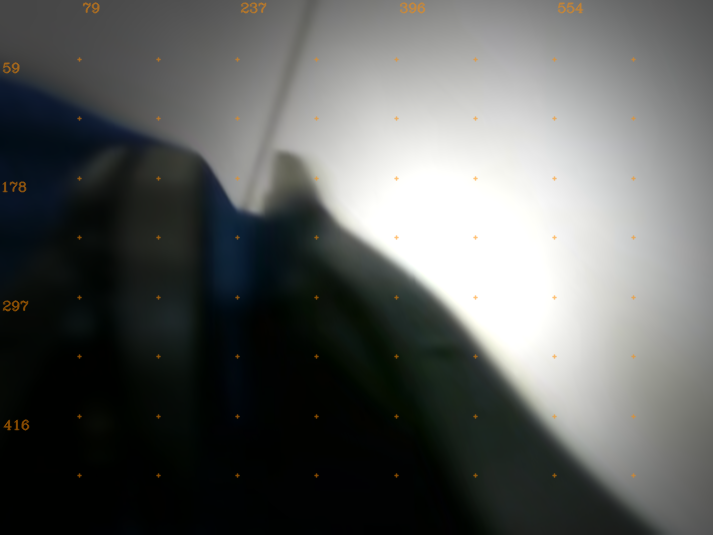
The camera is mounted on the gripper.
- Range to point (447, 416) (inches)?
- 3.0 inches.
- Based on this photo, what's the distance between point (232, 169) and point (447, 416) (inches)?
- 2.2 inches.
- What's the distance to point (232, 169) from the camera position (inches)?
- 4.6 inches.
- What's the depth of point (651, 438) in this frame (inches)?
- 5.2 inches.
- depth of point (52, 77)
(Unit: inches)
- 4.4 inches.
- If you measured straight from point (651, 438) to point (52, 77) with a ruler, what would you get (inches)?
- 3.9 inches.
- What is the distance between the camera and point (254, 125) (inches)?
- 4.6 inches.
